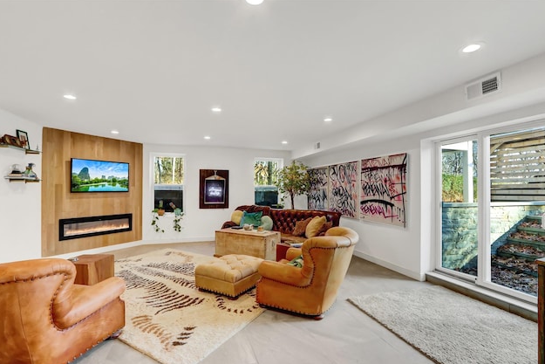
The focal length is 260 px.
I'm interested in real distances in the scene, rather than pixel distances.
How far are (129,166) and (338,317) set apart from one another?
5599 mm

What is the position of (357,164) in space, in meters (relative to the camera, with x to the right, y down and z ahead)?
(1.72, -0.35, 5.36)

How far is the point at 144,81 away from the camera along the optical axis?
280 centimetres

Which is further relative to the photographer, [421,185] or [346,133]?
[346,133]

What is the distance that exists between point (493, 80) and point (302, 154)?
4.53 m

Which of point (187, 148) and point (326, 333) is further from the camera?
point (187, 148)

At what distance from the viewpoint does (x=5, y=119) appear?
12.5 ft

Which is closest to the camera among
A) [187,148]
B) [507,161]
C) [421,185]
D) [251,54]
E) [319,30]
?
[319,30]

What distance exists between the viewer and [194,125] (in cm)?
469

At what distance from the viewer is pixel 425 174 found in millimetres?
4008

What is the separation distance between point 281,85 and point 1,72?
273cm

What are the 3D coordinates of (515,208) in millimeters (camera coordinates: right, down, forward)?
(2867, 309, 3111)

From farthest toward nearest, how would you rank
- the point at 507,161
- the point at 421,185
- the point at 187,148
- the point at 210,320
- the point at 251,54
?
the point at 187,148
the point at 421,185
the point at 507,161
the point at 210,320
the point at 251,54

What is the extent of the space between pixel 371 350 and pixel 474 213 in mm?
2503

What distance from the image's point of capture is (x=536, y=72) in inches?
88.8

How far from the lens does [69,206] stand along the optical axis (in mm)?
5210

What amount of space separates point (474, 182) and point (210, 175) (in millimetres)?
5453

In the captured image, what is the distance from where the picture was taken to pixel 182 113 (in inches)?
158

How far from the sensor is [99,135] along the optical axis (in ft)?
18.4

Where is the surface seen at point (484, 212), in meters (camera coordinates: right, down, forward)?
(2.68, 0.39, 3.34)

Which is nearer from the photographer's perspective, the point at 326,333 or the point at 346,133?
the point at 326,333

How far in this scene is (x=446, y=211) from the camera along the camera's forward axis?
3949 mm

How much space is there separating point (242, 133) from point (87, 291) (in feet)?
12.7
